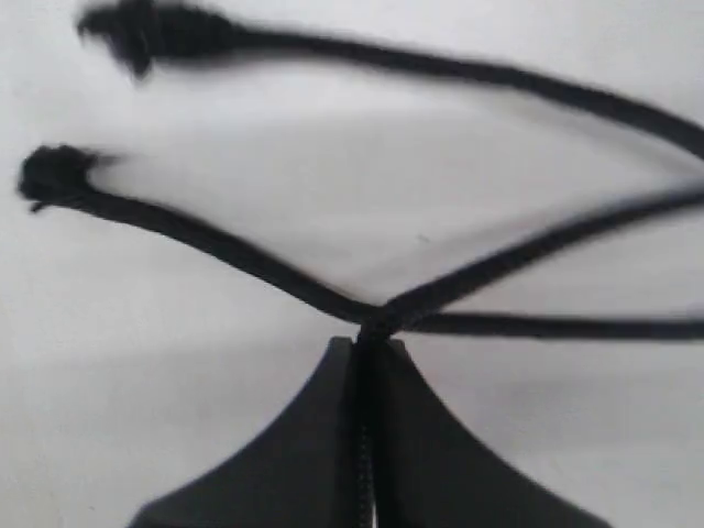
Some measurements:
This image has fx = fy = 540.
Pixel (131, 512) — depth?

0.179m

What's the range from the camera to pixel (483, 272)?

0.155m

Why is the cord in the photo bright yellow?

The cord is not bright yellow; it is black.

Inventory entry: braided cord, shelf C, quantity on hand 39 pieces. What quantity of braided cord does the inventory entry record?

The inventory entry records 39 pieces of braided cord.

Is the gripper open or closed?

The gripper is closed, with its tips pinched together on a cord.

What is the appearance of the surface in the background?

The surface is plain and whitish.

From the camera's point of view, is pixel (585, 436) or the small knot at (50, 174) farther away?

pixel (585, 436)

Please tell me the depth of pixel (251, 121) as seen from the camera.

0.143m

